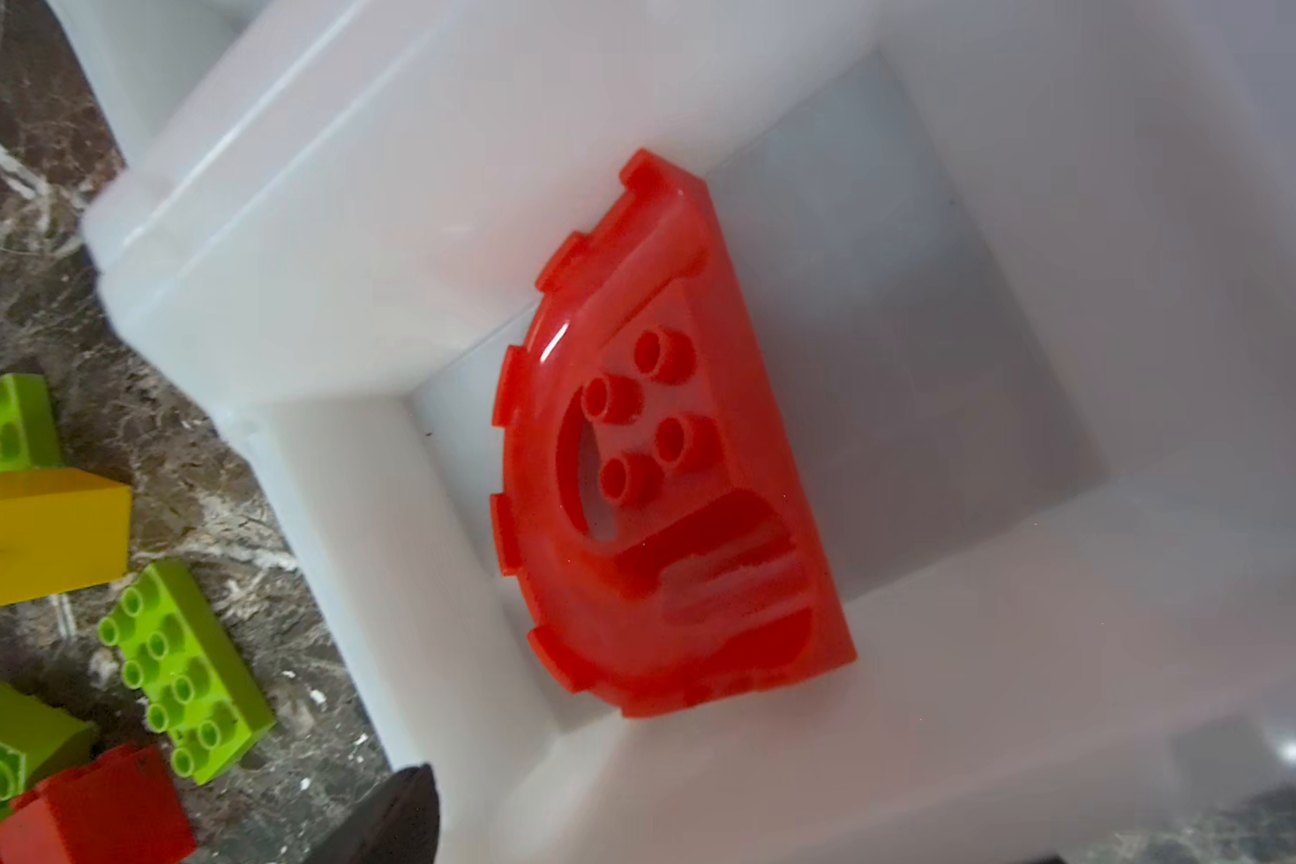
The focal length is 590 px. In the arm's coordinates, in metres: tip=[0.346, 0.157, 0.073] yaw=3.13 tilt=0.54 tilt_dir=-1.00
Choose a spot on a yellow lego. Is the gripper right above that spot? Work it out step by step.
Yellow lego: at (15, 535)
Going straight down, the gripper lands at: (741, 670)
Gap right in the picture ≈ -0.213 m
Gap up in the picture ≈ 0.030 m
Picture right, in the arm's axes = (cos(yaw), sin(yaw)) = (cos(3.13), sin(3.13)) = (-1.000, 0.012)
Picture up, in the arm's axes = (-sin(yaw), cos(yaw)) = (-0.012, -1.000)
Move = gap right × picture right + gap up × picture up = -0.213 × (-1.000, 0.012) + 0.030 × (-0.012, -1.000) = (0.213, -0.033) m
Goal = tip + move = (0.346, 0.157) + (0.213, -0.033) = (0.559, 0.124) m
Distance to move = √(0.213² + (-0.033)²) = 0.216 m
Lined up (within 0.02 m)? 0.216 ≥ 0.02, so no
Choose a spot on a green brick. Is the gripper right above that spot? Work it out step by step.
Green brick: at (185, 667)
Going straight down, the gripper lands at: (741, 670)
Gap right in the picture ≈ -0.179 m
Gap up in the picture ≈ -0.013 m
Picture right, in the arm's axes = (cos(yaw), sin(yaw)) = (cos(3.13), sin(3.13)) = (-1.000, 0.012)
Picture up, in the arm's axes = (-sin(yaw), cos(yaw)) = (-0.012, -1.000)
Move = gap right × picture right + gap up × picture up = -0.179 × (-1.000, 0.012) + (-0.013) × (-0.012, -1.000) = (0.179, 0.011) m
Goal = tip + move = (0.346, 0.157) + (0.179, 0.011) = (0.525, 0.168) m
Distance to move = √(0.179² + 0.011²) = 0.179 m
Lined up (within 0.02 m)? 0.179 ≥ 0.02, so no
